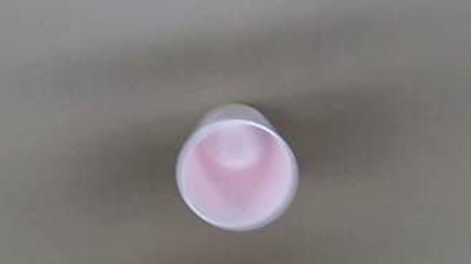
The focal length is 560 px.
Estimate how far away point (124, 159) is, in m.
0.445
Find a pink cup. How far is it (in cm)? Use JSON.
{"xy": [236, 164], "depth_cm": 43.1}
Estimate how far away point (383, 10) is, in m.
0.419
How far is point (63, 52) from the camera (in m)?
0.424
